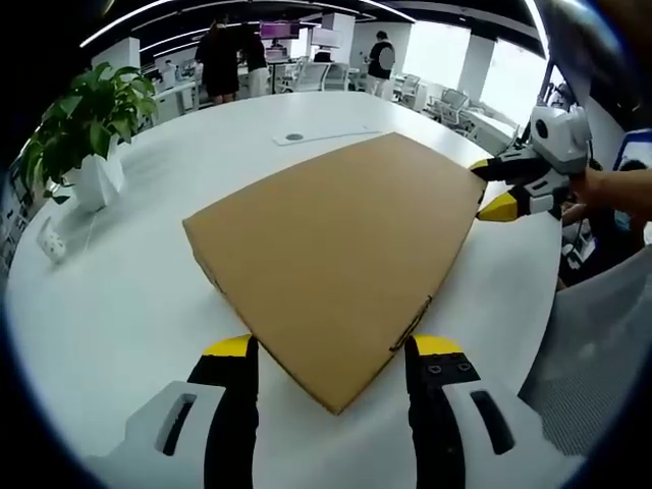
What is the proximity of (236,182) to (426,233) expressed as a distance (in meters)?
0.296

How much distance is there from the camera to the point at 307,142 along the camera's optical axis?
431mm

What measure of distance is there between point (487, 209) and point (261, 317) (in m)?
0.225

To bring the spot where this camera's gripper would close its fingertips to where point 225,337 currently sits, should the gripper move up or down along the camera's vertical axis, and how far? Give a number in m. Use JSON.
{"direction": "down", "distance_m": 0.037}

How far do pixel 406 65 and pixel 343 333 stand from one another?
20.343 ft

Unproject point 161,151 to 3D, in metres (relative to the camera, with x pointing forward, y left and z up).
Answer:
(0.402, 0.465, 0.245)

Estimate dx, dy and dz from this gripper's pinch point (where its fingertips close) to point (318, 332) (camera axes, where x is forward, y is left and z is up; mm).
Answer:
(-33, 4, 9)

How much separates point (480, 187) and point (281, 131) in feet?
1.468

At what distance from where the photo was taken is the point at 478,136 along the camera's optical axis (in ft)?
5.650

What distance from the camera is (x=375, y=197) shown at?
0.519 feet

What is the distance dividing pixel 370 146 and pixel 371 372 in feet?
0.697

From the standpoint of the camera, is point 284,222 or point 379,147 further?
point 379,147

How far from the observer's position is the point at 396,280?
0.371ft

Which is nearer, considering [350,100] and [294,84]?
[350,100]

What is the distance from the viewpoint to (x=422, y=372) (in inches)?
2.78

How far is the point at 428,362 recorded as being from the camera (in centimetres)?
7.7

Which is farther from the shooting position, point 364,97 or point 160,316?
point 364,97

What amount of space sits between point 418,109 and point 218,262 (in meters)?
5.064

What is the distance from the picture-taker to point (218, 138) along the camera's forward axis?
1.435ft

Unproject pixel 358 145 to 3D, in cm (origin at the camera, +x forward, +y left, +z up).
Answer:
(21.4, -2.6, 10.4)

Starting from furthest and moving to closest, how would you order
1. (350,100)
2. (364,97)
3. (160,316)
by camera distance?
(364,97) → (350,100) → (160,316)

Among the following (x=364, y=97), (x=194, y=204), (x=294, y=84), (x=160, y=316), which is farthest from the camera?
(x=294, y=84)

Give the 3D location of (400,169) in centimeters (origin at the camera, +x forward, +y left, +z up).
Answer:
(19.2, -6.5, 7.0)

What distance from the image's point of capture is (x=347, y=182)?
166 millimetres

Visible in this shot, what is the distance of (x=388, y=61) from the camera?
2462 millimetres

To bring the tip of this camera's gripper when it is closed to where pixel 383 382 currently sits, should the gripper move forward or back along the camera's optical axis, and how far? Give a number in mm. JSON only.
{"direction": "forward", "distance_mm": 30}

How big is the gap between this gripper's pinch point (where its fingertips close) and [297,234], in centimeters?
5.8
